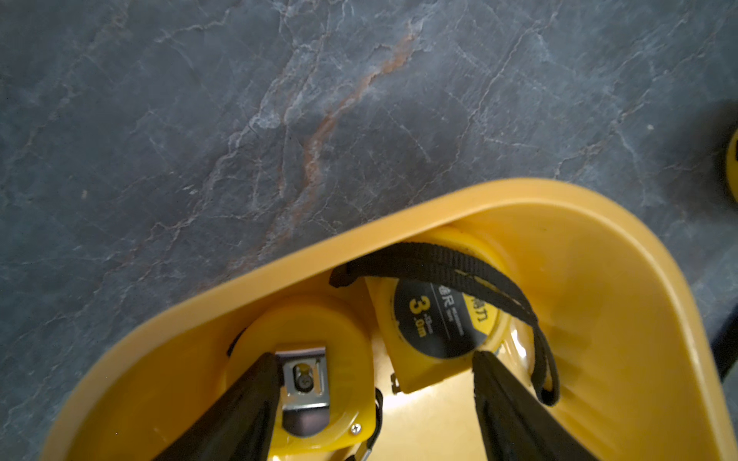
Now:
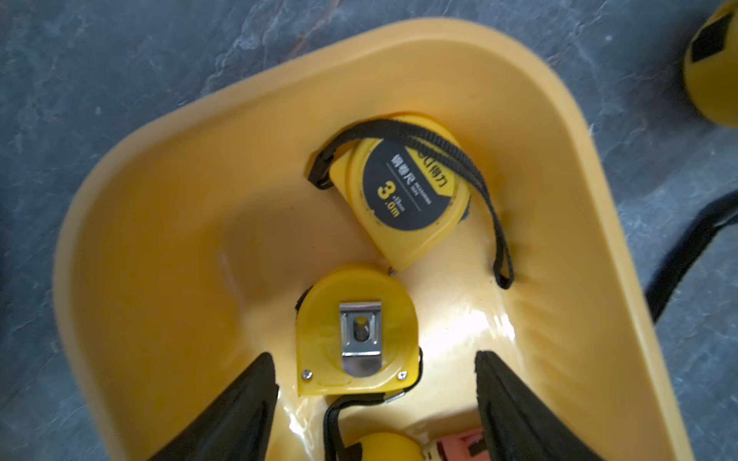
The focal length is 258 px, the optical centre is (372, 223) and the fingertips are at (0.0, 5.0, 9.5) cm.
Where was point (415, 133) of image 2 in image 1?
[465, 268]
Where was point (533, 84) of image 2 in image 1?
[627, 243]
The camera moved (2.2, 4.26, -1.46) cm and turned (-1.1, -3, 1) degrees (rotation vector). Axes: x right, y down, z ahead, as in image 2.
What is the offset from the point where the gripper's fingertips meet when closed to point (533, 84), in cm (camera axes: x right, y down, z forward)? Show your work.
Match in image 1: (627, 243)
Lens distortion: small
Corrected for the turn = (627, 243) rotated by (1.1, 3, -1) degrees = (655, 234)
Shift in y = 234 - 84 = 150 px
Pixels from centre = 234 - 223 = 11 px
Depth = (focal length * move down - pixels from centre * move ahead) / shift = (258 * 4.26 - 11 * (-1.46)) / 150 = (1099.08 - (-16.06)) / 150 = 1115.14 / 150 = 7.4 cm
Right of the camera ≈ 4.7 cm
Down from the camera ≈ -3.8 cm
Offset = (right, down, depth) - fingertips = (4.7, -3.8, 7.4) - (0.0, 5.0, 9.5) = (4.7, -8.8, -2.1) cm
Between the fingers? no
